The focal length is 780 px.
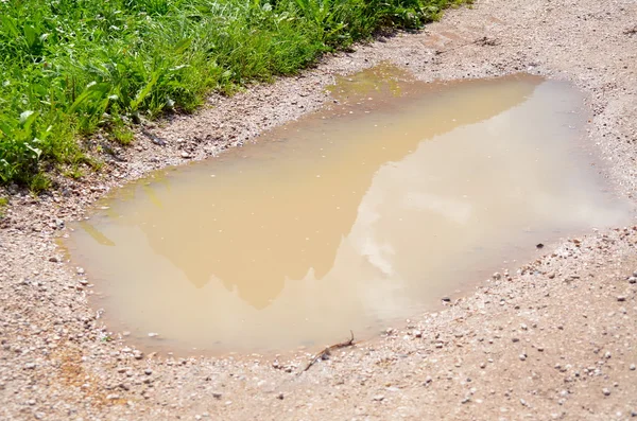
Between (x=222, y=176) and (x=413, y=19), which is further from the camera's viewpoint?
(x=413, y=19)

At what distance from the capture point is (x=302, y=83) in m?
8.77

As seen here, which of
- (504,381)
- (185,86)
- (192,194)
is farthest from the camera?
(185,86)

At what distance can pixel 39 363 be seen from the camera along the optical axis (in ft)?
14.2

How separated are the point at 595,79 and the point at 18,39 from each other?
20.9 feet

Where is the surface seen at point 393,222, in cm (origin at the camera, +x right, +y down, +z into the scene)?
(60, 9, 620)

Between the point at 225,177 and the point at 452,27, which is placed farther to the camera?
the point at 452,27

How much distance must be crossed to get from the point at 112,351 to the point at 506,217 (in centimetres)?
332

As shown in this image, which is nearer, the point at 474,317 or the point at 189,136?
the point at 474,317

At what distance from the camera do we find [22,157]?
242 inches

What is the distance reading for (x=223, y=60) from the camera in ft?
27.7

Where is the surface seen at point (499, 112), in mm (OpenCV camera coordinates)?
(1956, -1056, 8398)

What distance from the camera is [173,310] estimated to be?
16.6ft

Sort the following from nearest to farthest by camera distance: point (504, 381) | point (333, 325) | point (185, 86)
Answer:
point (504, 381), point (333, 325), point (185, 86)

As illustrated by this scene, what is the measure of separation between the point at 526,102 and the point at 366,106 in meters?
1.81

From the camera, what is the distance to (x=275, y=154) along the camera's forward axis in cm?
724

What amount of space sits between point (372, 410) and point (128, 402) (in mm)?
1287

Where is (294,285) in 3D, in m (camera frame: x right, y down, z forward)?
(-0.16, 0.52, 5.37)

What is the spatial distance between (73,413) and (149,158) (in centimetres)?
332

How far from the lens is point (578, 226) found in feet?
20.0

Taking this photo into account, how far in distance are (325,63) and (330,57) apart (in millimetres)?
187

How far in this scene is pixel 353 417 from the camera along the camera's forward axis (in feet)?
13.1

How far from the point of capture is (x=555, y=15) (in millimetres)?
11078
